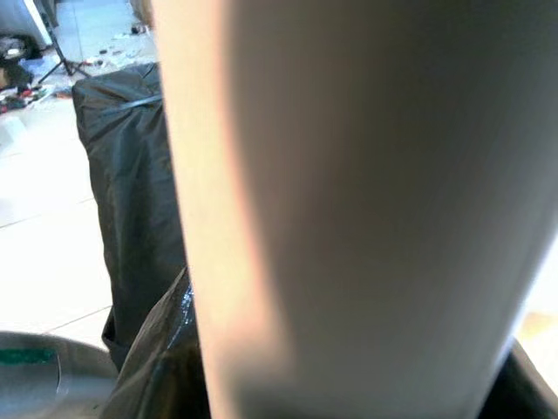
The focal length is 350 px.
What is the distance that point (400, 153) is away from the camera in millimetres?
45

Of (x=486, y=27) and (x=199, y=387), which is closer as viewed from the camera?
(x=486, y=27)

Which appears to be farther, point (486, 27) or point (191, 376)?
point (191, 376)

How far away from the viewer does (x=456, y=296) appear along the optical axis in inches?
2.10

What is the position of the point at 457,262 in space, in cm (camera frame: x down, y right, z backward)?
(0.8, 2.6, -5.1)

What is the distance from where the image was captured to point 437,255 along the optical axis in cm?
5.0

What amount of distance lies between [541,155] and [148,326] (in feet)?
0.217

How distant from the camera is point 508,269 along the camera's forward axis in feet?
0.173

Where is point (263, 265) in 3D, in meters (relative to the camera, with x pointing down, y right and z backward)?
(0.009, -0.002, -0.054)

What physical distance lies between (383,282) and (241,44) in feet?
0.124

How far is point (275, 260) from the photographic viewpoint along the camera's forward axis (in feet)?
0.174

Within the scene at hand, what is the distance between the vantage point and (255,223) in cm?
5.2

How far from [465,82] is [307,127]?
1.9cm

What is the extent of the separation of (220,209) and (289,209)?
11mm

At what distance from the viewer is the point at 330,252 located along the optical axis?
0.051 metres

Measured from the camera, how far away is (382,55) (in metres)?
0.042

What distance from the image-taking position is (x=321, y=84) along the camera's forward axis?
0.044 meters

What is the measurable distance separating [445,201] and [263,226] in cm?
2.5

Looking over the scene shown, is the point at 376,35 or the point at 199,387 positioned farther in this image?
the point at 199,387

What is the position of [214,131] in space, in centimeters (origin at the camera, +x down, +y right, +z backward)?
(-1.0, -0.9, -4.9)
